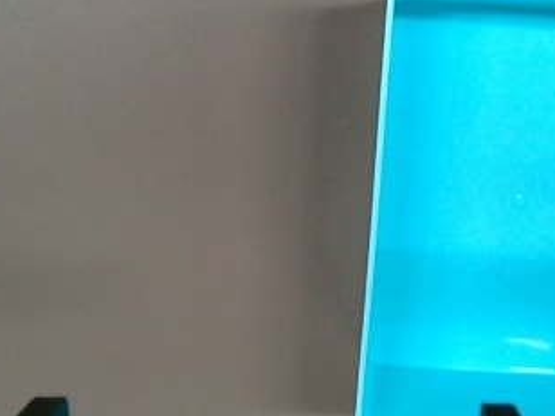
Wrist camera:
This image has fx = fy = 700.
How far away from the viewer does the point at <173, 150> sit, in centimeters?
It's 55.1 cm away.
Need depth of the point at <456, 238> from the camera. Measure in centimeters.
55.3 cm.
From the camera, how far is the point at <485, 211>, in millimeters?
Roughly 545 mm from the viewpoint.
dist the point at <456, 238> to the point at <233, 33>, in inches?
Roughly 9.4 in.
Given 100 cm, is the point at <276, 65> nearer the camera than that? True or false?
true
